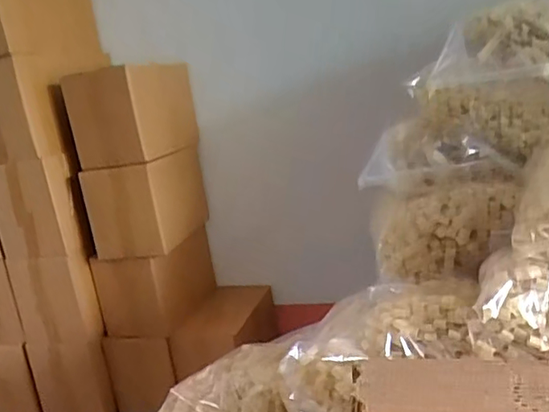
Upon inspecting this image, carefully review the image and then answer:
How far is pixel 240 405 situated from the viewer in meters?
0.978

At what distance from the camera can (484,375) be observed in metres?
0.717

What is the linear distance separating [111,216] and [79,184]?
113 millimetres

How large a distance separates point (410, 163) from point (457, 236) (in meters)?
0.210

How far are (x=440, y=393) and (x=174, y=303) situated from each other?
865 millimetres

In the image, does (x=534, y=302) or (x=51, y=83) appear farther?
(x=51, y=83)

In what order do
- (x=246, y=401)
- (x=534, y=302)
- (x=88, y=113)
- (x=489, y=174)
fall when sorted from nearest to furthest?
(x=534, y=302), (x=246, y=401), (x=489, y=174), (x=88, y=113)

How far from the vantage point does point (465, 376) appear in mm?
721

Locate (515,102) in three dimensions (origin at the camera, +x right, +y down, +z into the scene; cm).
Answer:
(44.0, -18.8, 100.4)

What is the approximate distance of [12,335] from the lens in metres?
1.538

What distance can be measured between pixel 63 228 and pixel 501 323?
109.3 centimetres

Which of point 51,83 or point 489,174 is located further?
point 51,83

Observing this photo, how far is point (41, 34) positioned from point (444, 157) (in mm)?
1065

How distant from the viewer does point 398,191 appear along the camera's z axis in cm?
115.9

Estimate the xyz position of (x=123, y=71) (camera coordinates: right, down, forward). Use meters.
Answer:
(-0.370, -0.330, 1.348)

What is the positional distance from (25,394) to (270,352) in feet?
2.953

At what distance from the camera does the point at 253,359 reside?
1.044 m

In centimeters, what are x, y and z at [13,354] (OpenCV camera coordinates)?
(-73.6, 41.8, 155.1)

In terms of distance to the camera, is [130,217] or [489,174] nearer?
[489,174]

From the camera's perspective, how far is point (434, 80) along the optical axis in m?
1.040

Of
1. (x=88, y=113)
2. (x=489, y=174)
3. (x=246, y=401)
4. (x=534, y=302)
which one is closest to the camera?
(x=534, y=302)

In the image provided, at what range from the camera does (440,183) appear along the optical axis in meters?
1.127

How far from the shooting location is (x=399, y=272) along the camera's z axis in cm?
111.1
